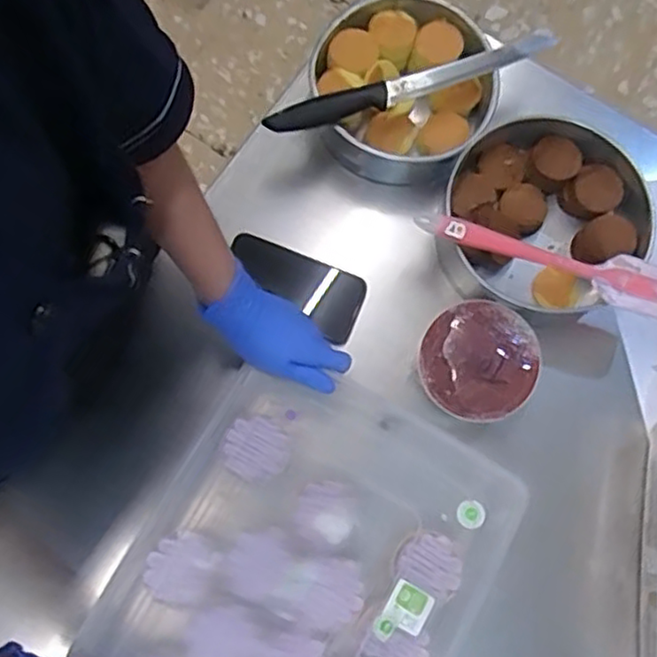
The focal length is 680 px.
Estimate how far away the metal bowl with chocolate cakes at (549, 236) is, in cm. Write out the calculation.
Edge pixels: (435, 240), (655, 240)
True span across the view ≈ 22.5 cm
Apparent span = 655 - 435 = 220 px
Distance = focal length · true span / apparent span = 680 · 22.5 / 220 = 69.5 cm
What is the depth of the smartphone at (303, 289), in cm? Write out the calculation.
Edge pixels: (231, 248), (364, 301)
True span across the view ≈ 15.1 cm
Apparent span = √((364 - 231)² + (301 - 248)²) = 143 px
Distance = focal length · true span / apparent span = 680 · 15.1 / 143 = 71.8 cm
